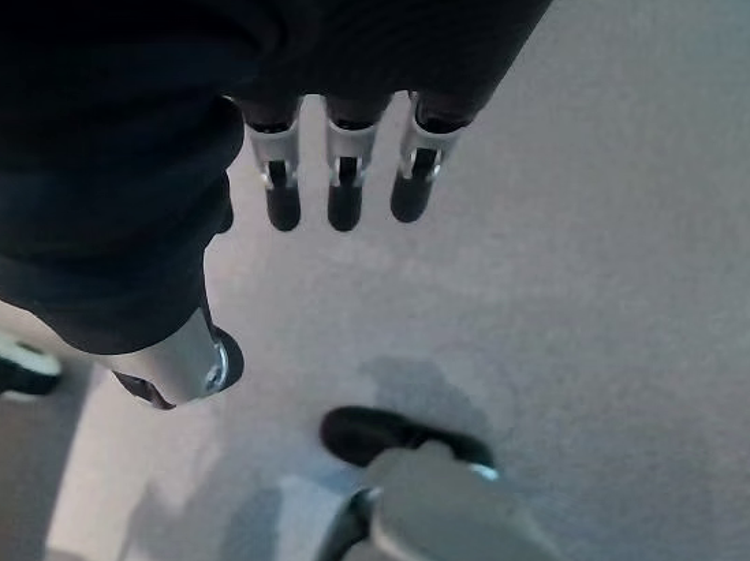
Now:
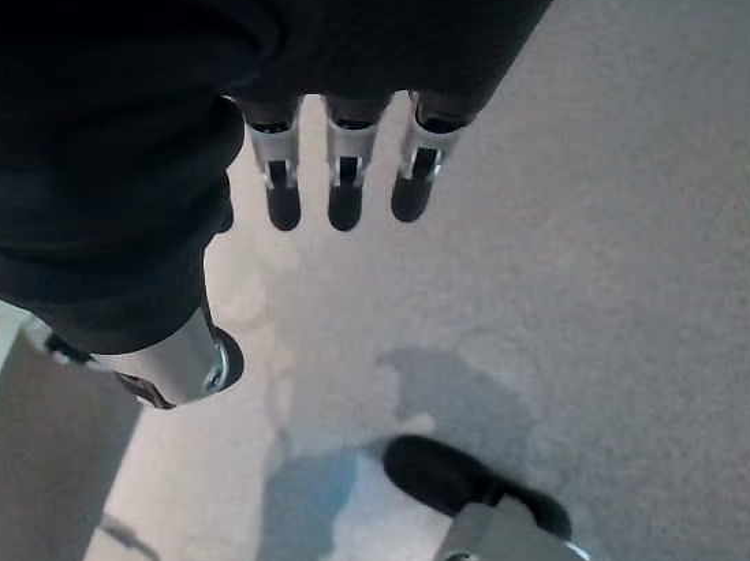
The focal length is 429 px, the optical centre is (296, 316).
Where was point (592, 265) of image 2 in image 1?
[474, 226]
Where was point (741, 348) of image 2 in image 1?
[605, 276]
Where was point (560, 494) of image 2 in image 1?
[480, 432]
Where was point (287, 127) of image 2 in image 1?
on the gripper
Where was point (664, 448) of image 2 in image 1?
[559, 373]
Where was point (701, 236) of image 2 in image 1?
[558, 188]
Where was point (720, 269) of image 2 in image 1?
[578, 213]
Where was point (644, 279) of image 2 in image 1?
[517, 231]
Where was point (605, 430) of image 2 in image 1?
[508, 367]
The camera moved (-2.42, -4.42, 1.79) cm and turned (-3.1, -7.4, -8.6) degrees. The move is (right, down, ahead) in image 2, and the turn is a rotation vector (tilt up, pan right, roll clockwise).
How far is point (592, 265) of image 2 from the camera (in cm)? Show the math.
Match in image 1: (474, 226)
Lens distortion: small
Without the rotation = (474, 226) rotated by (3.1, 7.4, 8.6) degrees = (560, 229)
Parallax in y = 229 - 265 = -36 px
Pixels from centre = 229 - 316 = -87 px
Depth = (focal length * move down - pixels from centre * move ahead) / parallax = (429 * (-4.42) - (-87) * 1.79) / (-36) = (-1896.18 - (-155.73)) / (-36) = -1740.45 / (-36) = 48.3 cm
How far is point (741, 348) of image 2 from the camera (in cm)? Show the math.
Match in image 1: (605, 276)
Lens distortion: small
Without the rotation = (605, 276) rotated by (3.1, 7.4, 8.6) degrees = (704, 303)
Parallax in y = 303 - 348 = -45 px
Pixels from centre = 303 - 316 = -13 px
Depth = (focal length * move down - pixels from centre * move ahead) / parallax = (429 * (-4.42) - (-13) * 1.79) / (-45) = (-1896.18 - (-23.27)) / (-45) = -1872.91 / (-45) = 41.6 cm
